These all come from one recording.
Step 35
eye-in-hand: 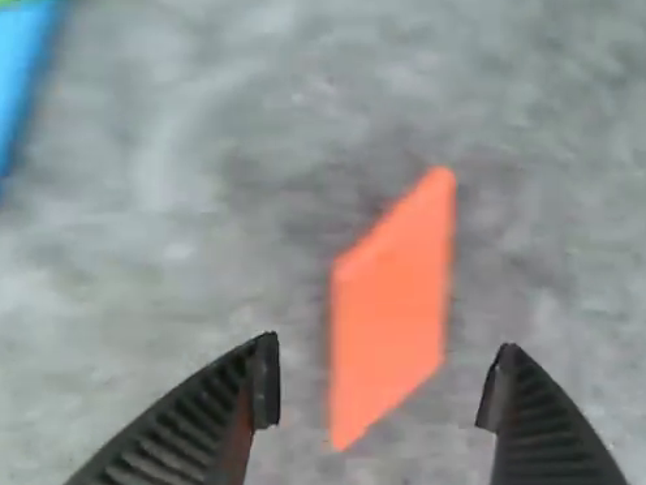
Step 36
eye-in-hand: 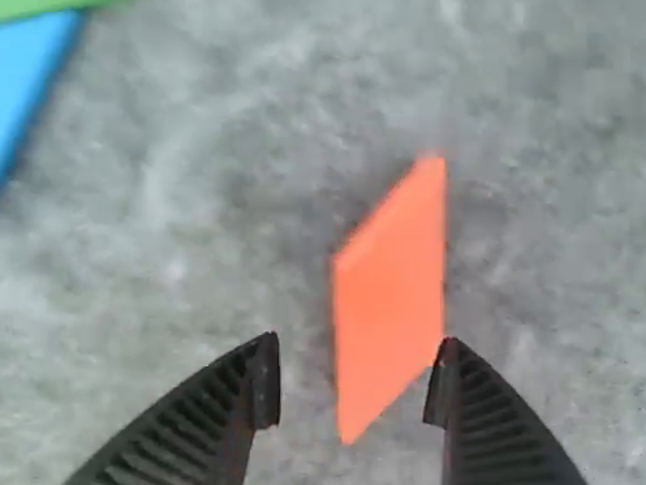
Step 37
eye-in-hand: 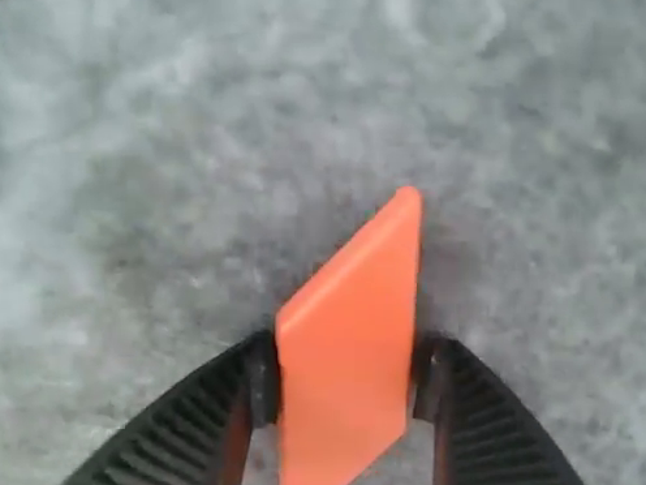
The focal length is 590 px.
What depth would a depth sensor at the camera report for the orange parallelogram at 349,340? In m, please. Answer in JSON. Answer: {"answer_m": 0.111}
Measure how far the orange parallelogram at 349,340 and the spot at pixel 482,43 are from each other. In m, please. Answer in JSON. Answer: {"answer_m": 0.058}
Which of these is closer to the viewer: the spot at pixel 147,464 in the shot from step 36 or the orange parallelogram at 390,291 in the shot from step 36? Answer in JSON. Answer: {"answer": "spot at pixel 147,464 in the shot from step 36"}
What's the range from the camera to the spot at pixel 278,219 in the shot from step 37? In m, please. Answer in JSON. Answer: {"answer_m": 0.111}
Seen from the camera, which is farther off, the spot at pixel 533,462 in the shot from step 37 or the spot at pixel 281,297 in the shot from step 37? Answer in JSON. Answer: {"answer": "spot at pixel 281,297 in the shot from step 37"}
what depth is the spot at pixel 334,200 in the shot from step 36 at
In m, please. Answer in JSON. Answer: {"answer_m": 0.145}
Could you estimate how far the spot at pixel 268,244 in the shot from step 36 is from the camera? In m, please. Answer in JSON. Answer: {"answer_m": 0.145}
